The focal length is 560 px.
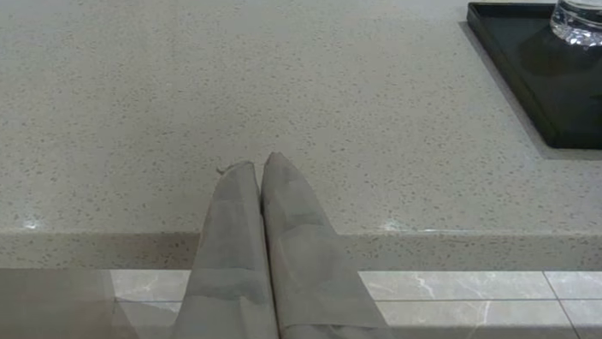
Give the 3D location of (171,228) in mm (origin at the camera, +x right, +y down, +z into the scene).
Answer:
(-87, 40, 364)

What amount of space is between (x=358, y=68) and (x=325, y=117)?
9.6cm

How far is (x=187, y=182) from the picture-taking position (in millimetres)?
404

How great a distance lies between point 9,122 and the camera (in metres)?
0.438

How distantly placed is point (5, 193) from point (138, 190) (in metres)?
0.096

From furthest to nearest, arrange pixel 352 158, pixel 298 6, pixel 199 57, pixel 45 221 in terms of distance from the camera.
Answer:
pixel 298 6 > pixel 199 57 > pixel 352 158 > pixel 45 221

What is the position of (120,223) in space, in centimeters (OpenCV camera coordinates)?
(-12.3, 3.6, 36.3)

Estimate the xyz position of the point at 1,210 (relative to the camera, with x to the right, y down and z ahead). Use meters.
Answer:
(-0.209, 0.028, 0.360)

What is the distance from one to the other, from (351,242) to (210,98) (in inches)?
7.83

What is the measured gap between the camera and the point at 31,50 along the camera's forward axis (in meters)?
0.539

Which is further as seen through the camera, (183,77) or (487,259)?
(183,77)

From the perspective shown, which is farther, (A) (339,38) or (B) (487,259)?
(A) (339,38)

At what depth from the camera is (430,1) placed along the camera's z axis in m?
0.703

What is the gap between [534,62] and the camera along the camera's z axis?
0.588m

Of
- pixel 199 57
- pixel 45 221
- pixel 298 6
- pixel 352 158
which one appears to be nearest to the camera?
pixel 45 221

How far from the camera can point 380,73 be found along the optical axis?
55.9 cm

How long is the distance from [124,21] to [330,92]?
10.01 inches

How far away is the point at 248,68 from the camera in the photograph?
545 millimetres

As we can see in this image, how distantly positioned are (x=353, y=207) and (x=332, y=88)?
16.2 centimetres

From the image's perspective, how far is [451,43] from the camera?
0.621 m

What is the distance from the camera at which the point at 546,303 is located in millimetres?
1456

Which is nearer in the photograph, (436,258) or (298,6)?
(436,258)

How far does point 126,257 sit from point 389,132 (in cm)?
23.9
